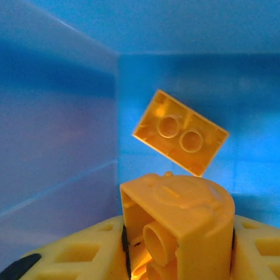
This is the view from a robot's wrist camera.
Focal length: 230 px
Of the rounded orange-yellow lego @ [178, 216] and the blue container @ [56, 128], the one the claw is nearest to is the rounded orange-yellow lego.
